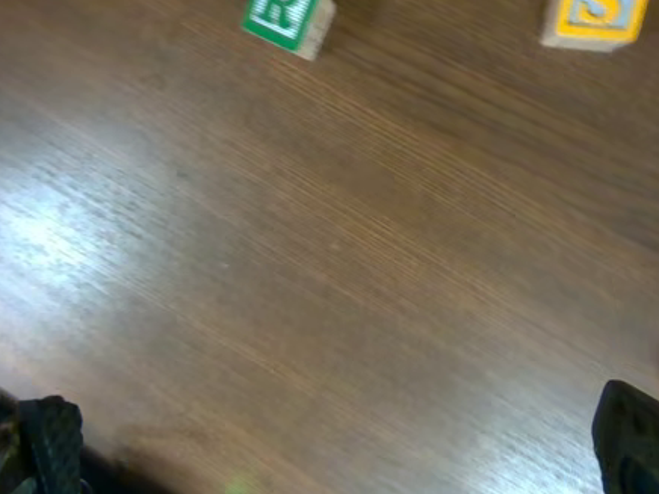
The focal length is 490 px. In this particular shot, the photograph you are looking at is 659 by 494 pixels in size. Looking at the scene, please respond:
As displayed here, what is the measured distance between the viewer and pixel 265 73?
0.850ft

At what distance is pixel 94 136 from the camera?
0.953ft

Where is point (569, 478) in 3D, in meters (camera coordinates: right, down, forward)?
(0.135, 0.131, 0.277)

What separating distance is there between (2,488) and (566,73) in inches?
9.91

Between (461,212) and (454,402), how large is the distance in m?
0.110

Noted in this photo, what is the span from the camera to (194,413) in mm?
325

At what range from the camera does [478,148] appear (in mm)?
245

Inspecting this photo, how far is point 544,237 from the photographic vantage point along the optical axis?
248 millimetres

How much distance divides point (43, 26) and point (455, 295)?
0.281 m

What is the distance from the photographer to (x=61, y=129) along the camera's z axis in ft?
0.967

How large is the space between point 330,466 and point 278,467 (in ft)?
0.116

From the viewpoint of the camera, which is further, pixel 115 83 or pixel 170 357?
pixel 170 357

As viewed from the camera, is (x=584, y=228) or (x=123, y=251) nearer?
(x=584, y=228)

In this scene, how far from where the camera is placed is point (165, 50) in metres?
0.268

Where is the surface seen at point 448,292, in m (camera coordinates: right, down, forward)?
(0.064, 0.024, 0.266)

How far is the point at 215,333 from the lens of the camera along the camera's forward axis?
30.6 cm

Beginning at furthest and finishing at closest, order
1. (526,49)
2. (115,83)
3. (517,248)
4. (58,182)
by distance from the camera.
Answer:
(58,182), (115,83), (517,248), (526,49)

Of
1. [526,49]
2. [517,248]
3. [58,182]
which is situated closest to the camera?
[526,49]

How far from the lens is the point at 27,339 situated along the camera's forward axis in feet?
1.121

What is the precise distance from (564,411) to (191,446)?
236mm

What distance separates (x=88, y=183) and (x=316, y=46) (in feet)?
0.541

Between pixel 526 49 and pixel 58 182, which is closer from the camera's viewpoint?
pixel 526 49

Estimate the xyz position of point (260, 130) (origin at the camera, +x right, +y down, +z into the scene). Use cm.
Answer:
(-3.8, -6.3, 26.7)
